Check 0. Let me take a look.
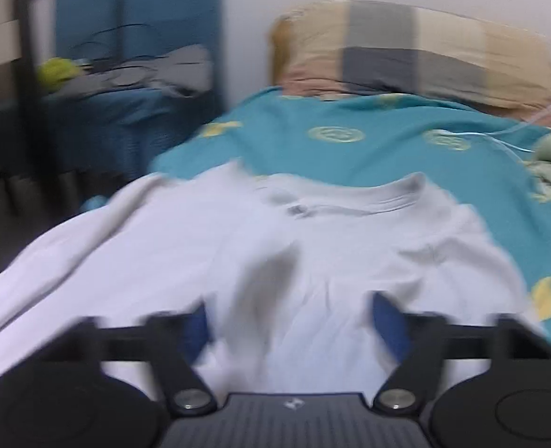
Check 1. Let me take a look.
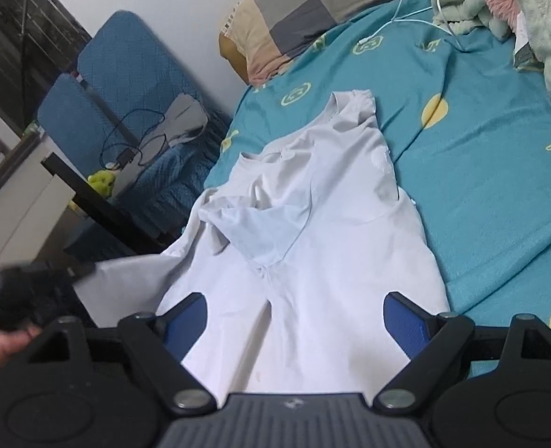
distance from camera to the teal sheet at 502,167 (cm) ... 27
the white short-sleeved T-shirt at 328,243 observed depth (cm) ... 32
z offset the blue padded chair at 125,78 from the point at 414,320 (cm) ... 112
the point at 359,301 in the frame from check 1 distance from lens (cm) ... 26
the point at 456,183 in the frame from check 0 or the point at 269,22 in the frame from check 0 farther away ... point at 269,22 in the frame from check 0
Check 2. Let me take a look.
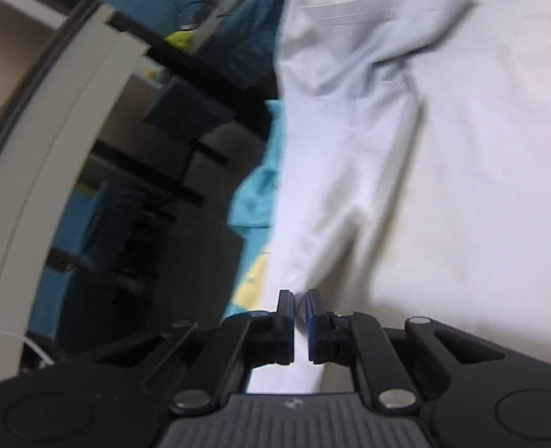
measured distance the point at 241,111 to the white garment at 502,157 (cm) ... 79
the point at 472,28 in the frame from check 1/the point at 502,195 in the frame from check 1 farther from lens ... point at 472,28 in the frame from check 1
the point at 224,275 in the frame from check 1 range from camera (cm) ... 40
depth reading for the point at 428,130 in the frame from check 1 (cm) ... 37
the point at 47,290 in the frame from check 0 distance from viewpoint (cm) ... 22
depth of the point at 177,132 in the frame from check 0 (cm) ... 84
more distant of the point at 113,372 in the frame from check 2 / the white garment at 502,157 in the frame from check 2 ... white garment at 502,157 in the frame from check 2
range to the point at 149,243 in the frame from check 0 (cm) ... 28
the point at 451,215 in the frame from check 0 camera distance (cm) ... 27
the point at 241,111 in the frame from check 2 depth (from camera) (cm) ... 88
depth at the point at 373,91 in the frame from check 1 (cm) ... 50
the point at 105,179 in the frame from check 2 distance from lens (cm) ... 162
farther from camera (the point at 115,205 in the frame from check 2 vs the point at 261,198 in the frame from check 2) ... point at 115,205 in the frame from check 2
